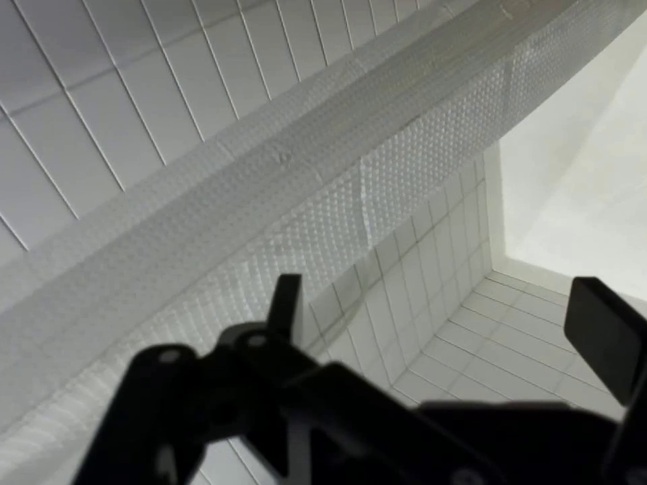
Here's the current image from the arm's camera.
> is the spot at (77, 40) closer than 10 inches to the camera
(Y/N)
N
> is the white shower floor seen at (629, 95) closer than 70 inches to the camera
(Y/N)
Y
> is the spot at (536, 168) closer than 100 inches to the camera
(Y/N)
Y
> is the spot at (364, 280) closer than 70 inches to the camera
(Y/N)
Y
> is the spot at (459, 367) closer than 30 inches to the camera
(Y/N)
N
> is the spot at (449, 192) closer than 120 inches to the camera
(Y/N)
Y
